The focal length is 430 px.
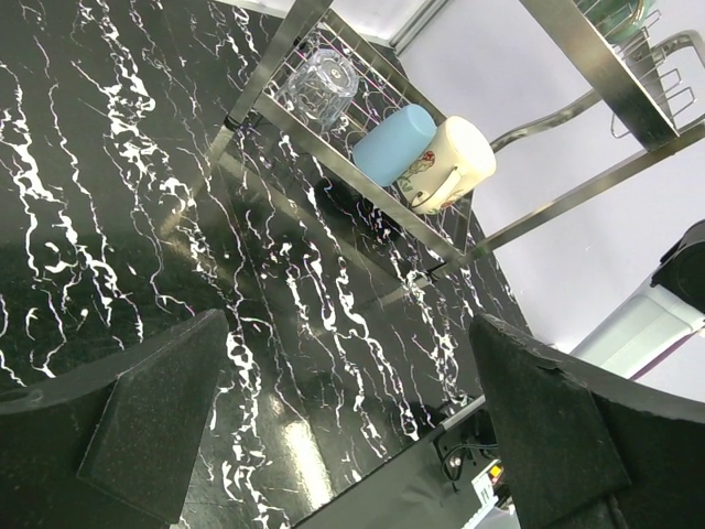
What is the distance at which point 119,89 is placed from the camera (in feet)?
1.616

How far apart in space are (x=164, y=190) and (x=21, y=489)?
1.519ft

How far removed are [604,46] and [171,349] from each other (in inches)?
17.96

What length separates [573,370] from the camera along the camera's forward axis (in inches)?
3.67

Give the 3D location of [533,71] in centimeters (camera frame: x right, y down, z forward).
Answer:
(33.0, -36.3, 78.2)

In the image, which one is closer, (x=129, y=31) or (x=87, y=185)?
(x=87, y=185)

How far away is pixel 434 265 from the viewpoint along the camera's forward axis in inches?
28.10

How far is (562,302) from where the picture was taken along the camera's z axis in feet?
2.687

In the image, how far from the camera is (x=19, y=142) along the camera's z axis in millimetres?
406

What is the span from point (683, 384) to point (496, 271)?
351 millimetres

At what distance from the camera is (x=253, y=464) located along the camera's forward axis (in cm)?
42.0

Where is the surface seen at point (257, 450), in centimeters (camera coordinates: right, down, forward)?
(-9.7, 18.2, 42.7)

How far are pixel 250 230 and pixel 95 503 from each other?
465 millimetres

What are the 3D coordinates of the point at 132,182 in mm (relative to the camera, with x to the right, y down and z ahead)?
(-238, -93, 458)

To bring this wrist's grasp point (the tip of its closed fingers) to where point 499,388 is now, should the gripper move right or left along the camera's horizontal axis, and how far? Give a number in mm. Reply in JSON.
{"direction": "right", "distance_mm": 44}

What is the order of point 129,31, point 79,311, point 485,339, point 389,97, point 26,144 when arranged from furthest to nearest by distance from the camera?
1. point 389,97
2. point 129,31
3. point 26,144
4. point 79,311
5. point 485,339

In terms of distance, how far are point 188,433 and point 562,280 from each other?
2.698 ft

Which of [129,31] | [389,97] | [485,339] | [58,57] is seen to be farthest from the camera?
[389,97]

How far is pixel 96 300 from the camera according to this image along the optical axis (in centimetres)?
39.4

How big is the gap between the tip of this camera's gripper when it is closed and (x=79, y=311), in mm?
338

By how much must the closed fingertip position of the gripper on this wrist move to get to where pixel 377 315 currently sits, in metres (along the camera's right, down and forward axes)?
(0.034, 0.046, 0.446)

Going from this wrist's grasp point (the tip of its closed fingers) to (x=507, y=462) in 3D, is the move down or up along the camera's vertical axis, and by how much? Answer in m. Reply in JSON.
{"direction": "down", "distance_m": 0.034}

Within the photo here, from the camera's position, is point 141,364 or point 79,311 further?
point 79,311

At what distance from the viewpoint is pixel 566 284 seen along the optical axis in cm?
80.6

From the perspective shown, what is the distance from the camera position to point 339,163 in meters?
0.566

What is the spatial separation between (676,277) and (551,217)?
200 mm

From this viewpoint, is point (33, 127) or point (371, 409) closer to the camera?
point (33, 127)
